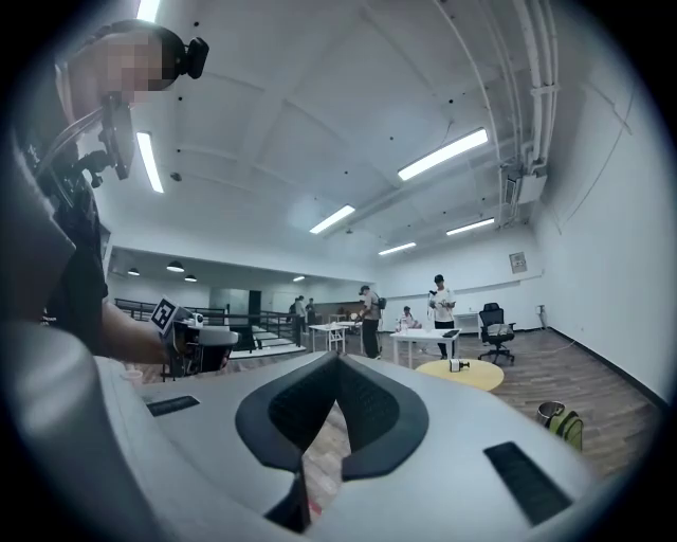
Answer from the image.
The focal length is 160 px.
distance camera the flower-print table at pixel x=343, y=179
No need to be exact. I don't see the flower-print table anywhere in the frame.
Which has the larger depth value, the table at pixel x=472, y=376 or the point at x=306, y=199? The point at x=306, y=199 is more distant.
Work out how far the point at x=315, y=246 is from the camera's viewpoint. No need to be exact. Estimated at 5.3 m.
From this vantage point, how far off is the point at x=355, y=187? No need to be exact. 3.5 m or so.
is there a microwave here no
